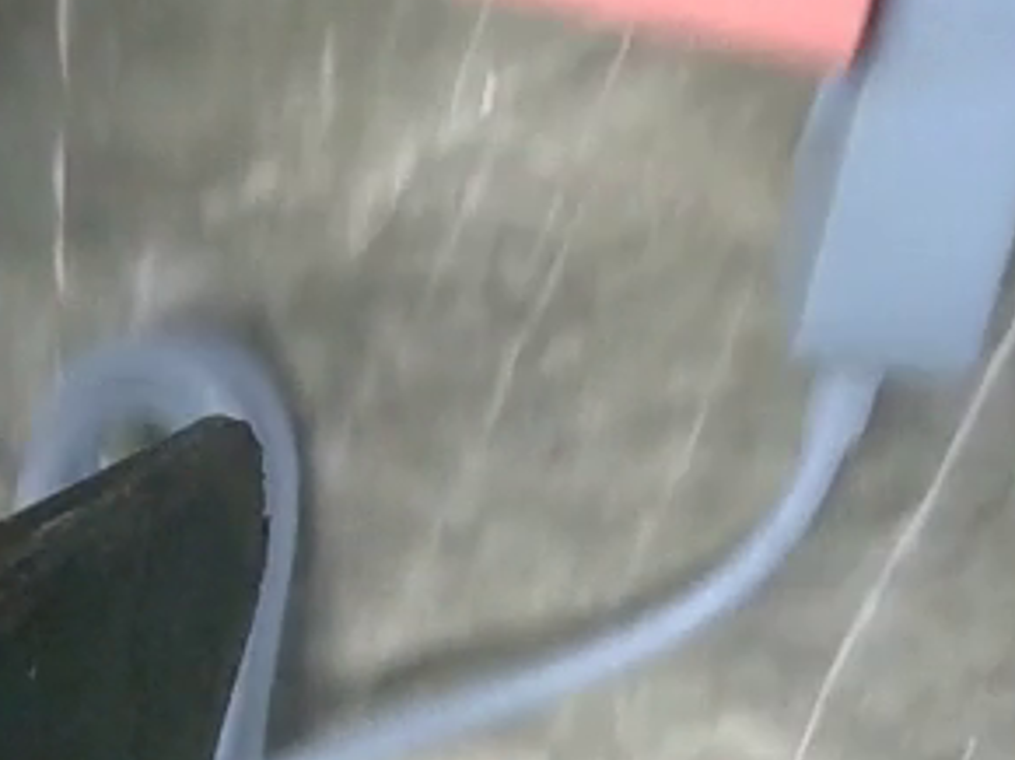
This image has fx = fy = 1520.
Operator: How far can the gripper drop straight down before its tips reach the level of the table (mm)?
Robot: Approx. 110 millimetres
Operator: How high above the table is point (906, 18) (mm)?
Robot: Approx. 57 millimetres
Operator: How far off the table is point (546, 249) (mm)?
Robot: Approx. 0 millimetres
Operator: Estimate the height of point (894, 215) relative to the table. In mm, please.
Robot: Approx. 50 millimetres
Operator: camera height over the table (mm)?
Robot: Approx. 254 millimetres
